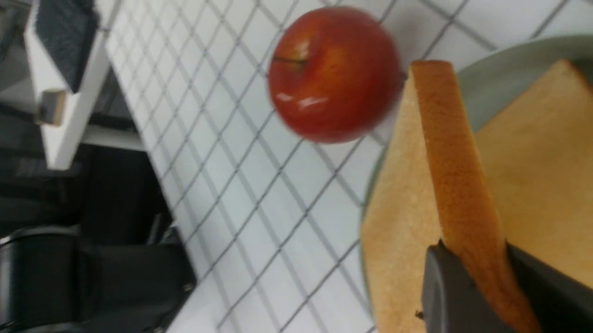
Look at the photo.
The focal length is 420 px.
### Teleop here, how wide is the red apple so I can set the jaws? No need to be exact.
About 0.08 m

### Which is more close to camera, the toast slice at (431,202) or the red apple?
The toast slice

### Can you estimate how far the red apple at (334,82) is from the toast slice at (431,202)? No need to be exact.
About 0.14 m

